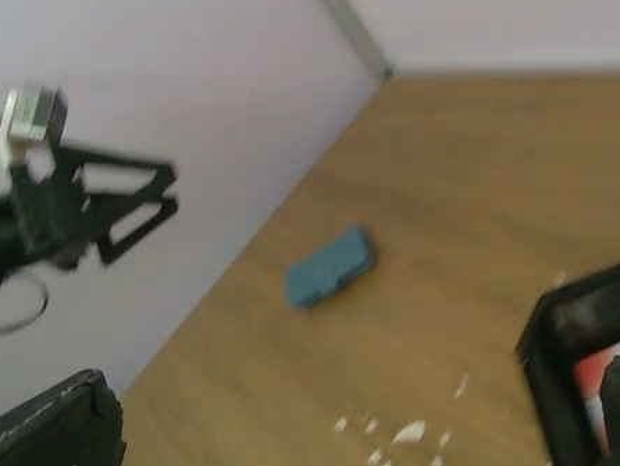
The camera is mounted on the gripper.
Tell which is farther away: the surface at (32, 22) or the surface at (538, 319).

The surface at (32, 22).

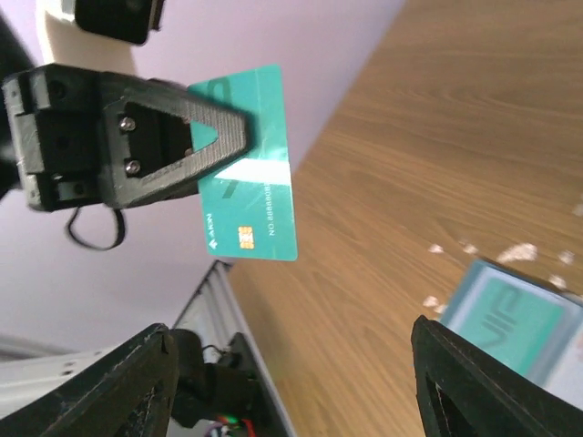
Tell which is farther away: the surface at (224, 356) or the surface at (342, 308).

The surface at (224, 356).

